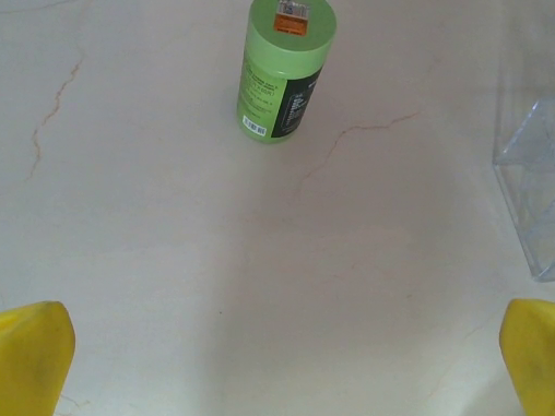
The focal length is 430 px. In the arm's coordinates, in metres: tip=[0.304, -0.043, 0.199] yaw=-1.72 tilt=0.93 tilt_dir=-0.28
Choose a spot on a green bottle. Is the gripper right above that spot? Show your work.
Green bottle: pixel (292, 27)
Where the gripper would land: (234, 360)
Error right in the image ~ 0.017 m
Error up in the image ~ 0.157 m
Image right, in the arm's axes = (cos(yaw), sin(yaw)) = (cos(-1.72), sin(-1.72)) = (-0.149, -0.989)
Image up, in the arm's axes = (-sin(yaw), cos(yaw)) = (0.989, -0.149)
Move = error right * image right + error up * image up = 0.017 * (-0.149, -0.989) + 0.157 * (0.989, -0.149) = (0.153, -0.040) m
Target = tip + move = (0.304, -0.043) + (0.153, -0.040) = (0.457, -0.083) m
Length of the move = sqrt(0.153**2 + (-0.040)**2) = 0.158 m
Lined up (within 0.02 m)? 0.158 >= 0.02, so no
